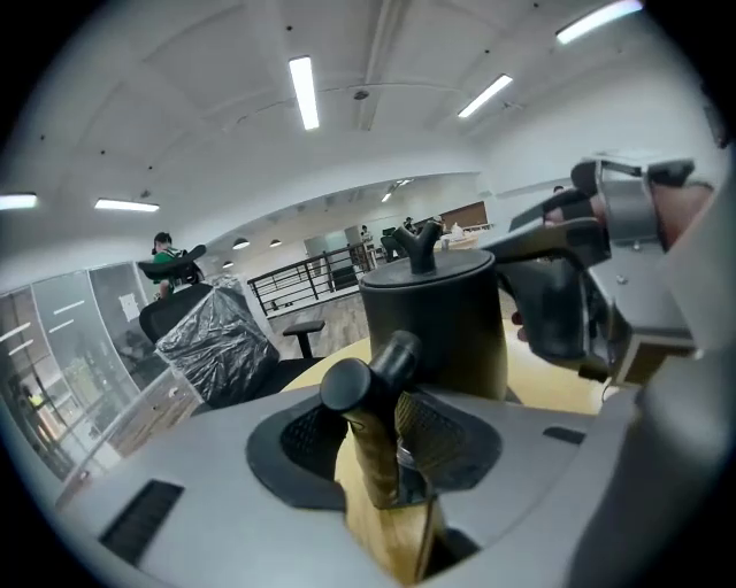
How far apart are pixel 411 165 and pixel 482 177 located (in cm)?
206.8

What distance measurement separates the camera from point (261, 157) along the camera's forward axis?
2667 millimetres

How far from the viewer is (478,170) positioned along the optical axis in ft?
11.484

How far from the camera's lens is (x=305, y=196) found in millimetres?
3172

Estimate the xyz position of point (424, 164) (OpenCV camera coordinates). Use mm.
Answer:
(1251, -2991, 3316)

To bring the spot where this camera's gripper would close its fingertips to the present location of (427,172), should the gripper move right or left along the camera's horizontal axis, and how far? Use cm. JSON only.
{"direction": "right", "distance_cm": 129.8}

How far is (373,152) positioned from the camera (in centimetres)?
307.8

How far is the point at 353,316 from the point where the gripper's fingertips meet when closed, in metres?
2.456

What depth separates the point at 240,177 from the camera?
106.89 inches

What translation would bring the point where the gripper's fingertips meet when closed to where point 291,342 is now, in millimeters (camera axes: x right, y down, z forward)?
(-1091, 604, 2120)

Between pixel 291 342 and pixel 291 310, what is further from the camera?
pixel 291 310

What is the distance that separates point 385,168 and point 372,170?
311mm

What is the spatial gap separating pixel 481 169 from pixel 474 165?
0.219 metres

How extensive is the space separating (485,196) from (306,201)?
14.852 ft

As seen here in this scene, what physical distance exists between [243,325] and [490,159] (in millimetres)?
5514

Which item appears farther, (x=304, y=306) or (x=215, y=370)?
(x=304, y=306)

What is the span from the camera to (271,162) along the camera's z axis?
2.767m

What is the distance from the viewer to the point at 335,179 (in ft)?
10.371

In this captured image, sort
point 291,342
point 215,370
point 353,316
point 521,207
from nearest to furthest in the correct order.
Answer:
point 215,370 < point 291,342 < point 353,316 < point 521,207

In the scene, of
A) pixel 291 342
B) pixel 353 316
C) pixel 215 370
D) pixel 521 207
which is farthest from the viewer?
pixel 521 207

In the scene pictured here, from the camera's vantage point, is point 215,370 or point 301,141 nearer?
point 215,370

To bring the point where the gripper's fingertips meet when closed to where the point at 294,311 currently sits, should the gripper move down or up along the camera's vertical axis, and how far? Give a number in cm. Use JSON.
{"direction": "down", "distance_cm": 31.4}

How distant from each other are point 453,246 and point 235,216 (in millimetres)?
4163

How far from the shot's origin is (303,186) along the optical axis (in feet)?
10.147

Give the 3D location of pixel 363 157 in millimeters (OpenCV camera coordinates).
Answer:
(-129, -2910, 3097)

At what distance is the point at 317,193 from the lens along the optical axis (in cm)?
319.7

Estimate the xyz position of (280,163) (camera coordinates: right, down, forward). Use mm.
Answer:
(-1846, -2711, 2816)
